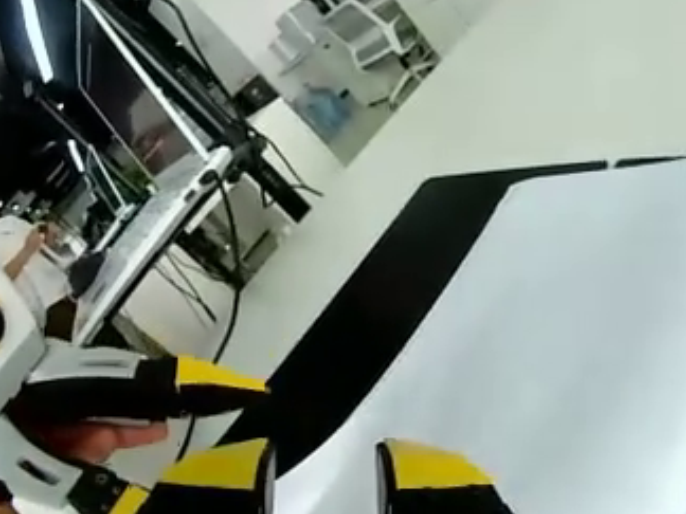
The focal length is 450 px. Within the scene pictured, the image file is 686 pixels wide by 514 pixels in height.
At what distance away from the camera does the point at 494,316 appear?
0.744 ft

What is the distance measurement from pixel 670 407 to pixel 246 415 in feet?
0.93

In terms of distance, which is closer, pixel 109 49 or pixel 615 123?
pixel 615 123

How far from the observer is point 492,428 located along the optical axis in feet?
0.58

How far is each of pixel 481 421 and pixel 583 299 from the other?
74mm

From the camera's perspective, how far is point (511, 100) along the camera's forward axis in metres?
0.40

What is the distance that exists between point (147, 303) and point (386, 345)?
1.66 m

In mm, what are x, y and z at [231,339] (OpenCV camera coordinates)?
(-113, 85, 444)

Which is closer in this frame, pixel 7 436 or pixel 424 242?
pixel 7 436

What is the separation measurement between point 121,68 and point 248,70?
4.04 meters

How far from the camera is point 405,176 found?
0.44 m

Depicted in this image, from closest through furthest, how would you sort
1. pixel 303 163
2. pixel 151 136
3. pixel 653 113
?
pixel 653 113 < pixel 151 136 < pixel 303 163

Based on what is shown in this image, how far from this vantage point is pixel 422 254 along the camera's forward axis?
1.052 ft

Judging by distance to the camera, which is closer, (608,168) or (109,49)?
(608,168)

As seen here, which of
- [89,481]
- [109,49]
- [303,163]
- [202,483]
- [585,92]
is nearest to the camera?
[202,483]

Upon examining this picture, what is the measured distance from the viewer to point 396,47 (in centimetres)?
283.9

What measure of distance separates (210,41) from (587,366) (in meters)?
4.68

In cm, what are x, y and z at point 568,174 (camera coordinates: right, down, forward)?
(14.7, -5.3, 26.2)

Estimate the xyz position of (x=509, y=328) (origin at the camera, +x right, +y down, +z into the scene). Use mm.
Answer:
(84, 36, 212)

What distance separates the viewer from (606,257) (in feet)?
0.64

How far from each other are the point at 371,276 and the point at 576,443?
8.78 inches

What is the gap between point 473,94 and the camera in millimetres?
475

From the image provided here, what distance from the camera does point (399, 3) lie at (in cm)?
261.6
